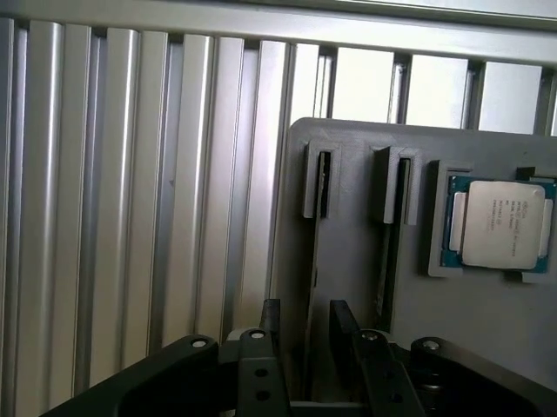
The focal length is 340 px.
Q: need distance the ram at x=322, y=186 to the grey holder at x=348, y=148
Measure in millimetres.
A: roughly 32 mm
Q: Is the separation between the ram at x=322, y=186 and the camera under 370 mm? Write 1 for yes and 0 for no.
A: 1
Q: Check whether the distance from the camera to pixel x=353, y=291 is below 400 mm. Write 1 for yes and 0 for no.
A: 1
